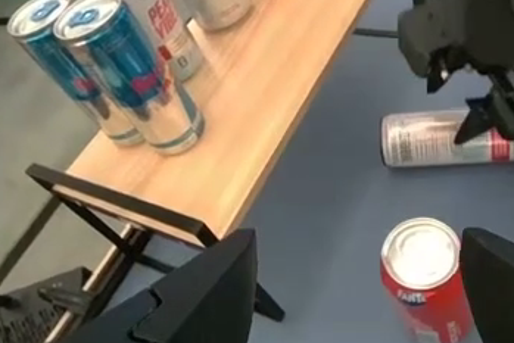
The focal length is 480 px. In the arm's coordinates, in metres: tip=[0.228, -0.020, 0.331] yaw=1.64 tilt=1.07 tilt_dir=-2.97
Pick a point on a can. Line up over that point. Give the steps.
Can: at (442, 140)
Going straight down, the gripper lands: below the picture
Offset right in the picture ≈ 0.066 m
Offset up in the picture ≈ 0.261 m
Picture right, in the arm's axes = (cos(yaw), sin(yaw)) = (cos(1.64), sin(1.64)) = (-0.069, 0.998)
Picture up, in the arm's axes = (-sin(yaw), cos(yaw)) = (-0.998, -0.069)
Move = offset right × picture right + offset up × picture up = 0.066 × (-0.069, 0.998) + 0.261 × (-0.998, -0.069) = (-0.265, 0.048) m
Goal = tip + move = (0.228, -0.020) + (-0.265, 0.048) = (-0.037, 0.028) m
Distance to move = √((-0.265)² + 0.048²) = 0.269 m
Already lined up (within 0.02 m)? 0.269 ≥ 0.02, so no
